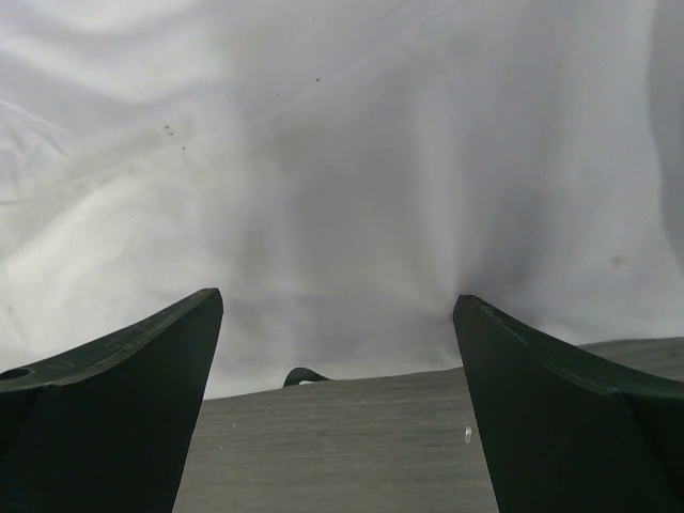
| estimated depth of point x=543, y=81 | 0.123 m |
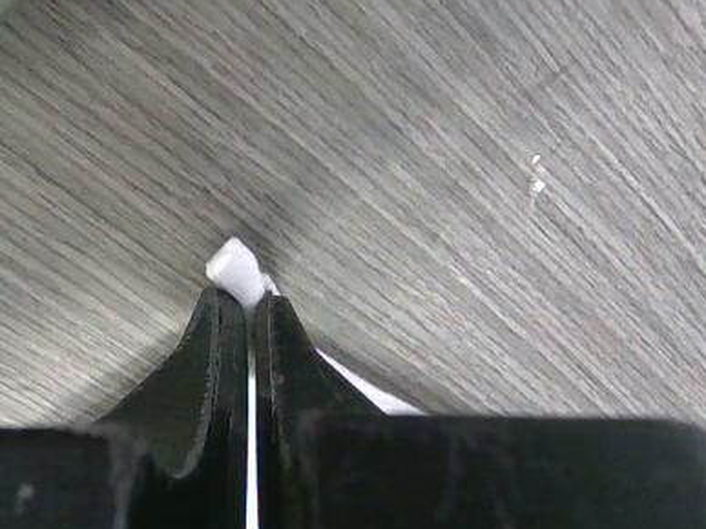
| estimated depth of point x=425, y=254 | 0.158 m |
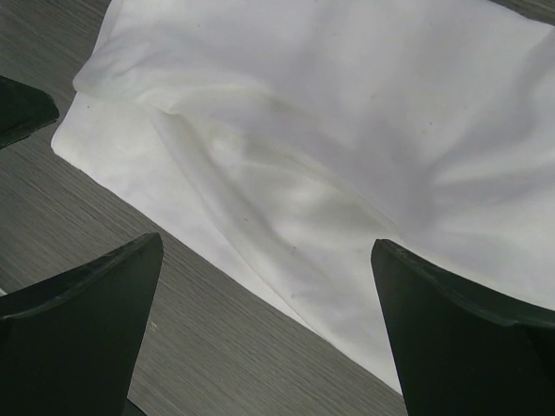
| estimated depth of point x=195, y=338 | 0.274 m |
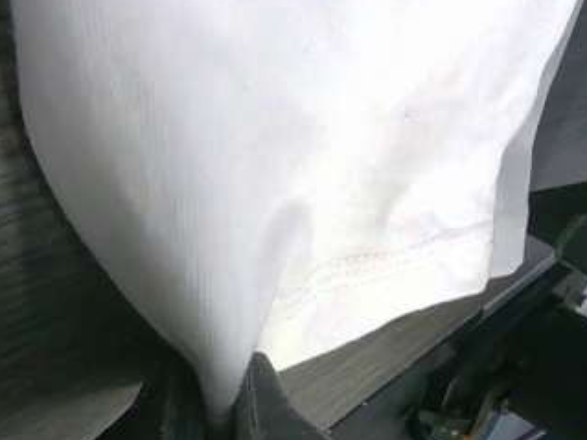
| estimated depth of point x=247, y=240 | 0.138 m |
